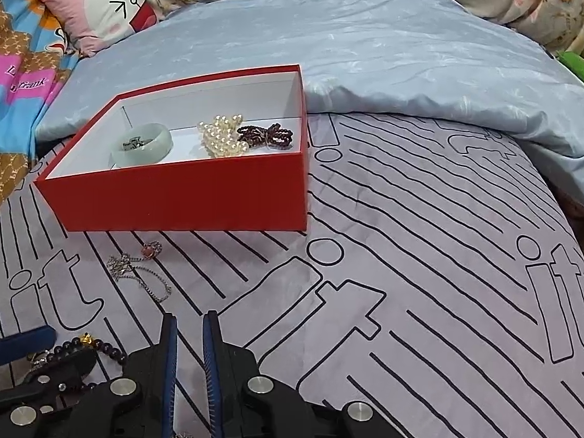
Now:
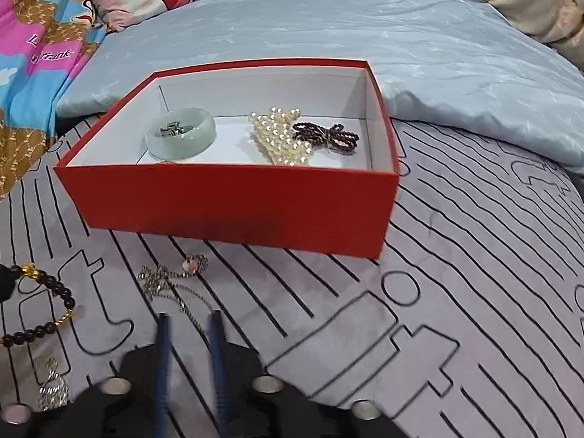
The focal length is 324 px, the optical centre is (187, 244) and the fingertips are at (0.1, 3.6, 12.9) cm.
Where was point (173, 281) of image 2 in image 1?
[134, 264]
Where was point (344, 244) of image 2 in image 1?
[274, 221]
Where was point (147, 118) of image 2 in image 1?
[113, 136]
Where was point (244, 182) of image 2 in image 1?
[188, 179]
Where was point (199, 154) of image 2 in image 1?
[157, 162]
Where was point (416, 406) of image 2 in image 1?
[344, 349]
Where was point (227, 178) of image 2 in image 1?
[175, 176]
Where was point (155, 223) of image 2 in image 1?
[120, 222]
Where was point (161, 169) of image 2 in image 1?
[122, 173]
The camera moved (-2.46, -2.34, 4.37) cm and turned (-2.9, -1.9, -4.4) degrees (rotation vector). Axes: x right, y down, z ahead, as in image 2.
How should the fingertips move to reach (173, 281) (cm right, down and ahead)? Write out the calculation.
In image 1: (134, 264)
Lens distortion: small
With the camera's turn undone = (134, 264) rotated by (2.9, 1.9, 4.4) degrees = (144, 244)
Shift in y = 244 - 281 = -37 px
Pixels from centre = 244 - 244 = 0 px
Depth = (focal length * move down - pixels from centre * move ahead) / shift = (324 * (-2.34) - 0 * 4.37) / (-37) = (-758.16 - 0) / (-37) = -758.16 / (-37) = 20.5 cm
Right of the camera = (x - centre x) * depth / focal length = (173 - 187) * 20.5 / 324 = -0.9 cm
Down from the camera = (y - centre y) * depth / focal length = (281 - 244) * 20.5 / 324 = 2.3 cm
Offset = (right, down, depth) - fingertips = (-0.9, 2.3, 20.5) - (0.1, 3.6, 12.9) = (-1.0, -1.3, 7.6) cm
Between the fingers? no
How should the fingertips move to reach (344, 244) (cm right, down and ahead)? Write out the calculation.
In image 1: (274, 221)
Lens distortion: too large to triangulate
Depth ≈ 17.7 cm
Right of the camera ≈ 9.3 cm
Down from the camera ≈ 0.0 cm
Offset = (right, down, depth) - fingertips = (9.3, 0.0, 17.7) - (0.1, 3.6, 12.9) = (9.2, -3.6, 4.8) cm
Between the fingers? no
